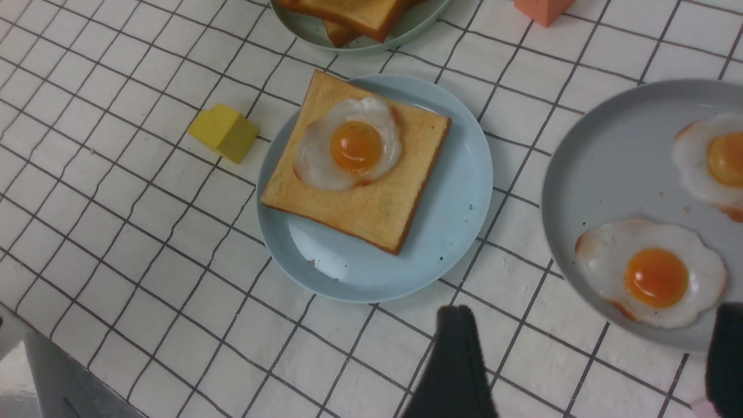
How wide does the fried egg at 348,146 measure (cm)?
Roughly 9 centimetres

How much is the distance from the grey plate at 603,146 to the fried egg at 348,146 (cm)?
Roughly 19 centimetres

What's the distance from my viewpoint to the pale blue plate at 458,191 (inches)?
Roughly 16 inches

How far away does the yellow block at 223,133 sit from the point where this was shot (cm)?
Roughly 44 centimetres

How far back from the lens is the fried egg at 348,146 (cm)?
Roughly 40 centimetres

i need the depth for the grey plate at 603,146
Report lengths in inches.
Roughly 15 inches

